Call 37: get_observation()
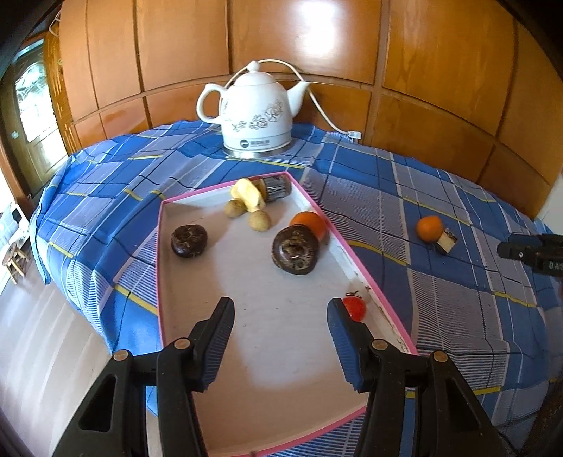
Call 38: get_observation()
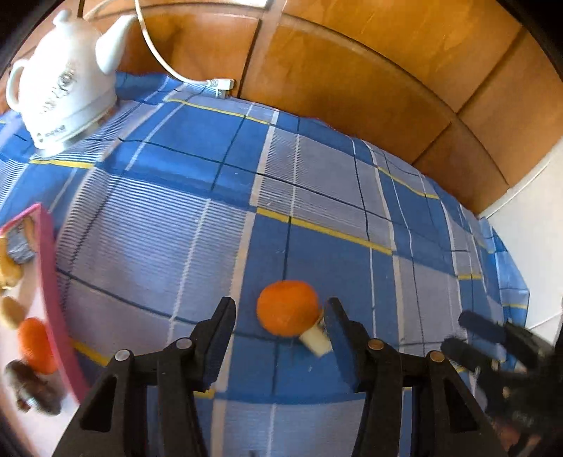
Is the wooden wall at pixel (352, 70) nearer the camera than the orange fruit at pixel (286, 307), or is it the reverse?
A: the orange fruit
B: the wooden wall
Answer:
A
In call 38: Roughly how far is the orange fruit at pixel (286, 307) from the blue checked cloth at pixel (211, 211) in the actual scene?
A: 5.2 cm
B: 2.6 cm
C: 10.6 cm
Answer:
C
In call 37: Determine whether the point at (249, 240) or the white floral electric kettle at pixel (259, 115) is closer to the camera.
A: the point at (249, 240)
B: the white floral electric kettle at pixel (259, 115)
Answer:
A
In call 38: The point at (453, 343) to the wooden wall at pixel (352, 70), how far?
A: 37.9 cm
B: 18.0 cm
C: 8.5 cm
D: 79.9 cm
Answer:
A
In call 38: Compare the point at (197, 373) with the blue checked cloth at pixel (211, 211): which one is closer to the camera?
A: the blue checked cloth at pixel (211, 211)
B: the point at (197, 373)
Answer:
B
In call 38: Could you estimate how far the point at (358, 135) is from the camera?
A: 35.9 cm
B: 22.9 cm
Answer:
A
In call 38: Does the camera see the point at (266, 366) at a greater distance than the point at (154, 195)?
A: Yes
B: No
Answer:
B
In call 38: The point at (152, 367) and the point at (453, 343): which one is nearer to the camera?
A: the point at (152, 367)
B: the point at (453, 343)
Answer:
A
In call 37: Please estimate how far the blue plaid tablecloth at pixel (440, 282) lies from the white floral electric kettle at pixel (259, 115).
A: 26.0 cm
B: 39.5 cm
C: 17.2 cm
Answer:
B
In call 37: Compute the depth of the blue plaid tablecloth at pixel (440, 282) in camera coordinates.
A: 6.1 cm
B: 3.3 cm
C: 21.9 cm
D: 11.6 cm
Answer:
C
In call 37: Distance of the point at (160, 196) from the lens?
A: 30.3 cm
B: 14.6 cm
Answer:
A
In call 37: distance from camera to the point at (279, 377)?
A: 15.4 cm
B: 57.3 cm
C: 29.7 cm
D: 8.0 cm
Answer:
A
